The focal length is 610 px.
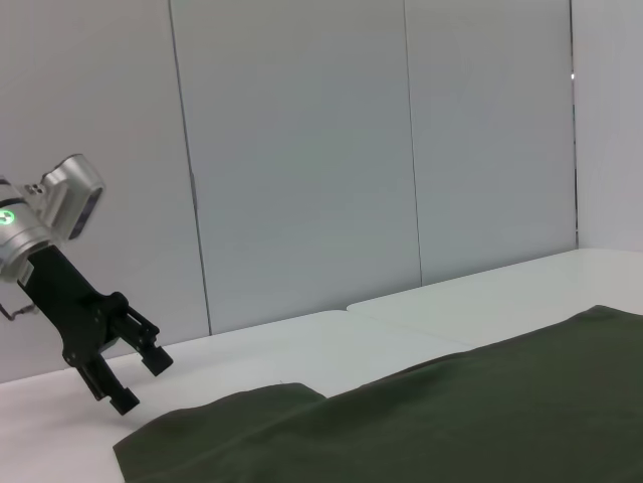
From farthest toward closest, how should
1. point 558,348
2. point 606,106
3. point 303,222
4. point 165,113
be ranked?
point 606,106 > point 303,222 > point 165,113 > point 558,348

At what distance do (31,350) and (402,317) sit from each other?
0.477 m

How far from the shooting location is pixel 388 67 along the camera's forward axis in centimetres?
98.3

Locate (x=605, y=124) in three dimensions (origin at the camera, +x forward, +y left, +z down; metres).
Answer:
(1.142, -0.516, -0.221)

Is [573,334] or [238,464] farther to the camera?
[573,334]

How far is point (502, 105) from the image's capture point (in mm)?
1112

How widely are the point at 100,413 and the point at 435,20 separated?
791mm

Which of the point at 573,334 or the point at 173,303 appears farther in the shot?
the point at 173,303

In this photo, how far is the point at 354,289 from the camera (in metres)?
0.983

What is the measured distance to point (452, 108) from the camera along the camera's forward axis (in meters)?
1.056

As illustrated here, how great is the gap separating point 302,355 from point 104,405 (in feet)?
0.731

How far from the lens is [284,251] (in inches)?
35.94

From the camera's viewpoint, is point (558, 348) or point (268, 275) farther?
point (268, 275)

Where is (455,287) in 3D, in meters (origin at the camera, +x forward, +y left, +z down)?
(1.013, -0.213, 0.073)

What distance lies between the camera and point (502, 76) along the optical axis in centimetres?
110.6

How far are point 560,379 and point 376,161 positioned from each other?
0.505 metres

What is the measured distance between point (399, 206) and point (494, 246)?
23.2 cm

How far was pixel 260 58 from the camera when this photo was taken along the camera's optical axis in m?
0.872

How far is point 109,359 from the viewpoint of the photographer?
2.571 ft

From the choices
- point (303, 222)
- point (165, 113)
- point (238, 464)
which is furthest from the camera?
point (303, 222)

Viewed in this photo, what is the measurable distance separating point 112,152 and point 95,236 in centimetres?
10.9

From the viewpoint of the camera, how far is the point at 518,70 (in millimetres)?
1123

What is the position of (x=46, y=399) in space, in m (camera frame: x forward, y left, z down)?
(0.658, 0.301, 0.168)
